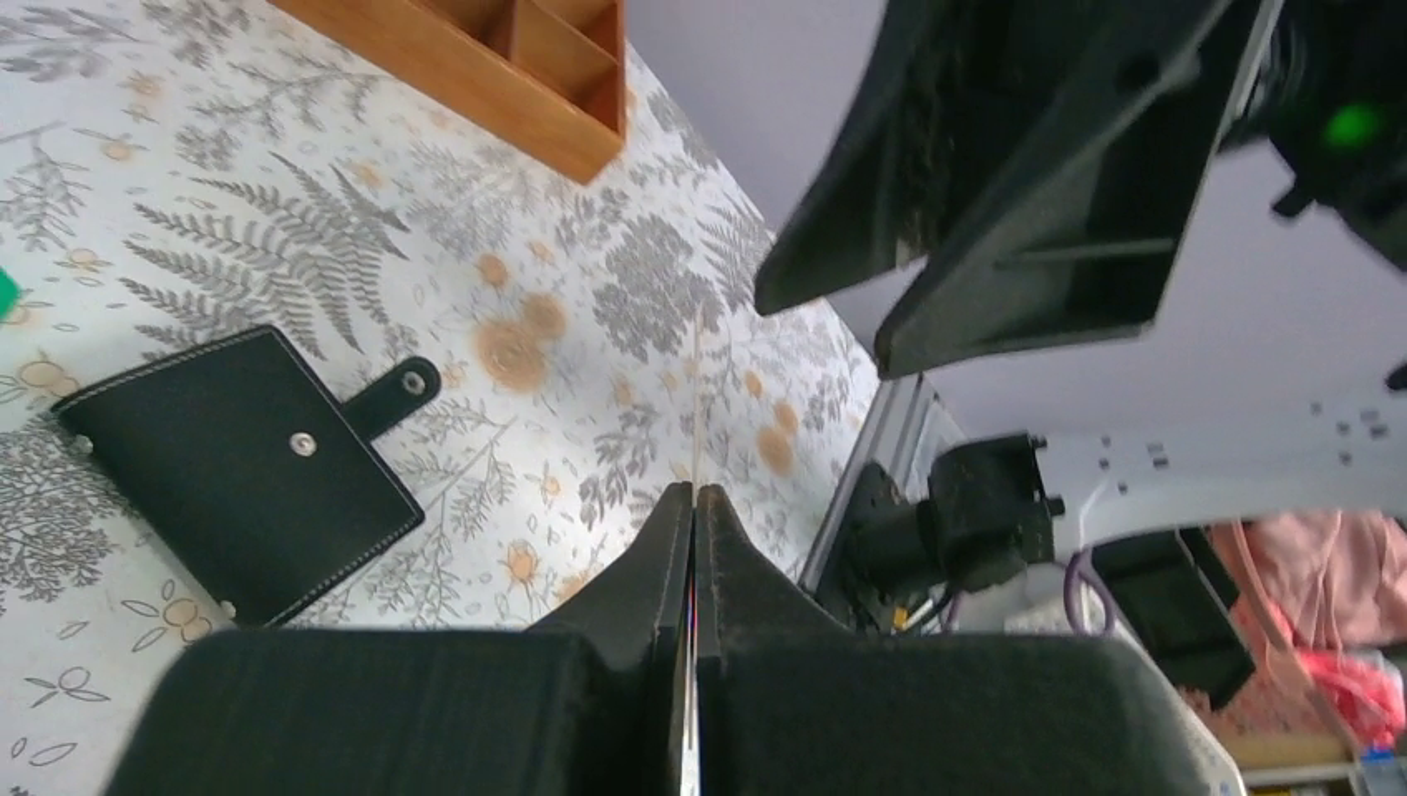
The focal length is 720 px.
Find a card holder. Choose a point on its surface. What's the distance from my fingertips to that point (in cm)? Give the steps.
Where the fingertips would meet: pixel (696, 495), depth ≈ 14.9 cm
Card holder: pixel (226, 443), depth ≈ 25.9 cm
Forward = object depth - fingertip depth = 25.9 - 14.9 = 11.0 cm
Right of the fingertips ≈ -17.4 cm
Down from the fingertips ≈ -0.5 cm
Distance = √(forward² + right² + down²) = √(11.0² + (-17.4)² + (-0.5)²) = 20.6 cm
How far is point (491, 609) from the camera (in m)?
0.324
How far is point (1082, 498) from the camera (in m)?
0.427
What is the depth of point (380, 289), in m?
0.356
